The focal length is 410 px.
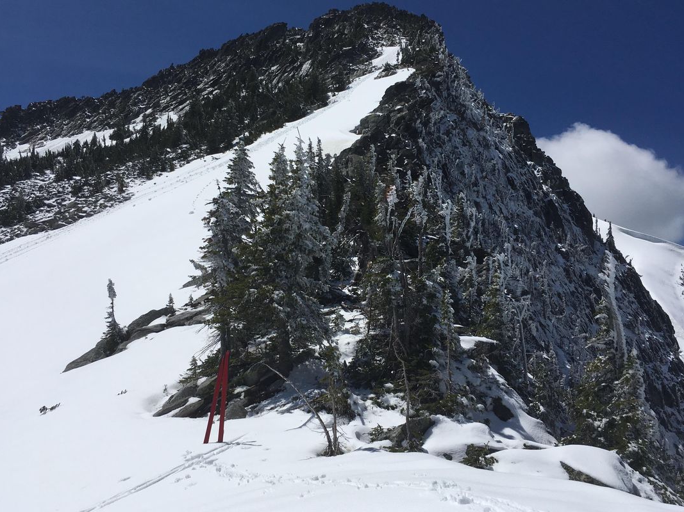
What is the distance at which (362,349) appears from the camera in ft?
59.6

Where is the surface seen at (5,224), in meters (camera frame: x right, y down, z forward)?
(-51.60, -4.77, 62.30)

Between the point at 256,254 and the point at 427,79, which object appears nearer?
the point at 256,254

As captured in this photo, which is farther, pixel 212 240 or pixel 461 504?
pixel 212 240

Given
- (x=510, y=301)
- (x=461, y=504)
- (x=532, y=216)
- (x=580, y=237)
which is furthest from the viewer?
(x=580, y=237)

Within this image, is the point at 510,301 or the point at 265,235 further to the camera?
the point at 510,301

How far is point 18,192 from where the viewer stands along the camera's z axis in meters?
73.2

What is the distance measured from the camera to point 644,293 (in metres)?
70.0

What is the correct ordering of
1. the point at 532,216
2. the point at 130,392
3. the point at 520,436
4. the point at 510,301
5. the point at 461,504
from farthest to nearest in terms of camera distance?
1. the point at 532,216
2. the point at 510,301
3. the point at 130,392
4. the point at 520,436
5. the point at 461,504

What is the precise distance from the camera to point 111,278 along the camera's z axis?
36.3 m

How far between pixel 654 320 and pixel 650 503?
7676 cm

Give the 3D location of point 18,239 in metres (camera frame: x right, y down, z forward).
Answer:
(-43.64, -2.21, 54.78)

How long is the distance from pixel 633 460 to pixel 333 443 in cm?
1282

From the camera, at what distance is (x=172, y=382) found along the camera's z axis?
65.1 feet

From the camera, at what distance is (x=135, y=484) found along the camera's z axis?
10.3m

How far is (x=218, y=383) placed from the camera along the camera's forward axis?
46.4 ft

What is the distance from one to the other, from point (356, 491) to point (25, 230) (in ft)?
224

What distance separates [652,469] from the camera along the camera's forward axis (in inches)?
641

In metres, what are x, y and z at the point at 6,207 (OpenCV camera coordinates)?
(-55.55, -8.02, 67.33)

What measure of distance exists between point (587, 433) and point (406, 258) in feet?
41.9

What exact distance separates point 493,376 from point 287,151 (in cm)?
4305

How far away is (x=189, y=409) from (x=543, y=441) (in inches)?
567

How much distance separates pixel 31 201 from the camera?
68.5 m
